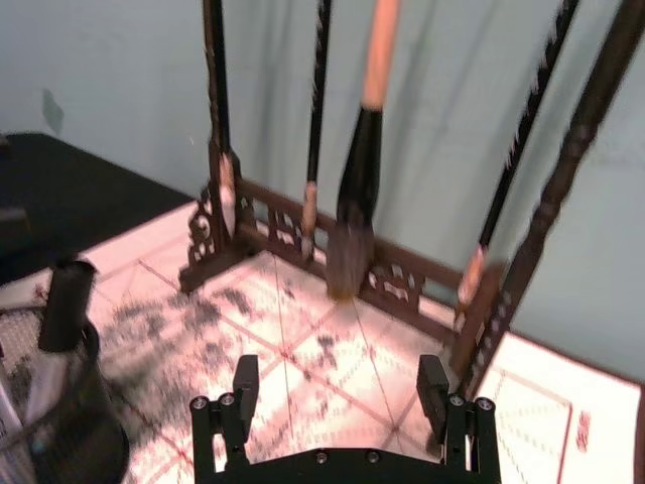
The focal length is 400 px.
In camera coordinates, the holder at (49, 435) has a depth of 17 cm.
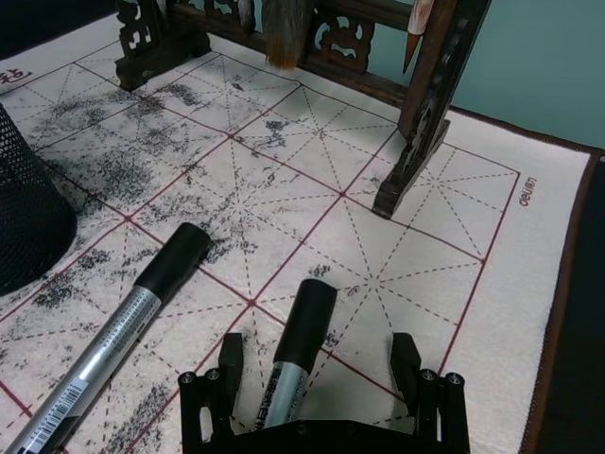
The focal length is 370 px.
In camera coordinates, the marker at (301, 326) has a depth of 18 cm.
